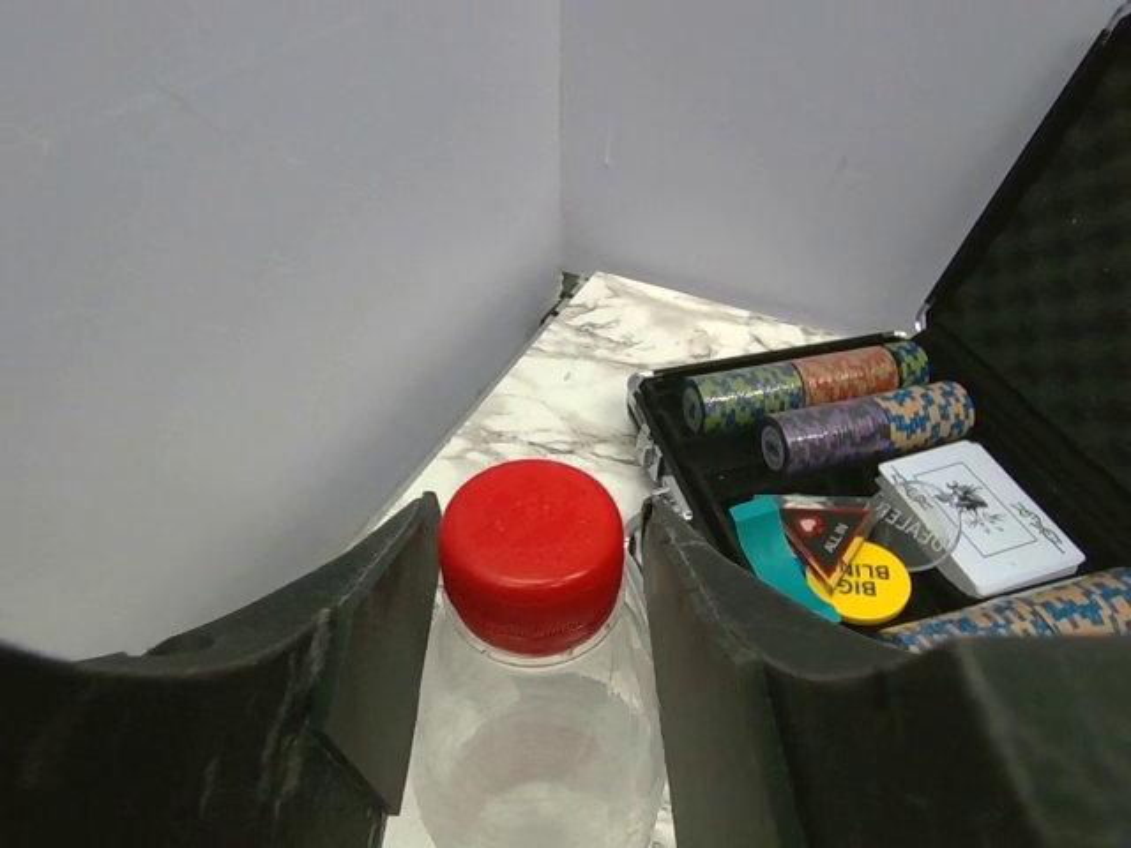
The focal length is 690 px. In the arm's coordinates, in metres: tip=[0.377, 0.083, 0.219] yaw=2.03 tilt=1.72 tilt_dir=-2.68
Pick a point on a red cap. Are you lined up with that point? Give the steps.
Red cap: pixel (532, 530)
Where the gripper would land if lowered vertically: (540, 519)
Error right in the picture ≈ -0.001 m
Error up in the picture ≈ -0.014 m
Picture right, in the arm's axes = (cos(yaw), sin(yaw)) = (cos(2.03), sin(2.03)) = (-0.443, 0.896)
Picture up, in the arm's axes = (-sin(yaw), cos(yaw)) = (-0.896, -0.443)
Move = error right × picture right + error up × picture up = -0.001 × (-0.443, 0.896) + (-0.014) × (-0.896, -0.443) = (0.013, 0.005) m
Goal = tip + move = (0.377, 0.083) + (0.013, 0.005) = (0.390, 0.088) m
Distance to move = √(0.013² + 0.005²) = 0.014 m
Lined up (within 0.02 m)? 0.014 < 0.02, so yes
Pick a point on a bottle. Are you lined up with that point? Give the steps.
Bottle: pixel (539, 749)
Where the gripper would land if lowered vertically: (540, 519)
Error right in the picture ≈ 0.001 m
Error up in the picture ≈ -0.035 m
Picture right, in the arm's axes = (cos(yaw), sin(yaw)) = (cos(2.03), sin(2.03)) = (-0.443, 0.896)
Picture up, in the arm's axes = (-sin(yaw), cos(yaw)) = (-0.896, -0.443)
Move = error right × picture right + error up × picture up = 0.001 × (-0.443, 0.896) + (-0.035) × (-0.896, -0.443) = (0.031, 0.016) m
Goal = tip + move = (0.377, 0.083) + (0.031, 0.016) = (0.408, 0.099) m
Distance to move = √(0.031² + 0.016²) = 0.035 m
Lined up (within 0.02 m)? 0.035 ≥ 0.02, so no
